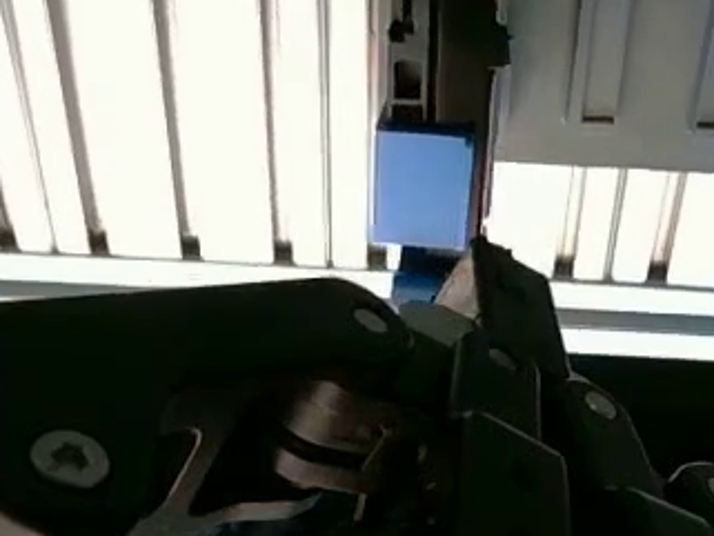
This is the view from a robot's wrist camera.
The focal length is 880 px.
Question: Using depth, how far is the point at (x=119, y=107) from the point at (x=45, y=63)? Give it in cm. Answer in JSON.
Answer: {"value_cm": 3}

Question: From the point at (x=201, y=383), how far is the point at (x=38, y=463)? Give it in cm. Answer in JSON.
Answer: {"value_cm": 2}

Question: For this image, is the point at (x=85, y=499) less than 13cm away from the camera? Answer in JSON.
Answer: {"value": true}

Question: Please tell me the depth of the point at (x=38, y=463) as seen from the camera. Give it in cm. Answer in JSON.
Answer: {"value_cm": 7}

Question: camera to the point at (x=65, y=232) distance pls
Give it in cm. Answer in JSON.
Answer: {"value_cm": 39}

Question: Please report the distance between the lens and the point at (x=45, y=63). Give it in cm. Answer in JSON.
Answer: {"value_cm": 36}

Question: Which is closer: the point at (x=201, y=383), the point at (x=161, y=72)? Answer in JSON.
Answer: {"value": "point at (x=201, y=383)"}

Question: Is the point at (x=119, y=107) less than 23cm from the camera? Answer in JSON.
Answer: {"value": false}

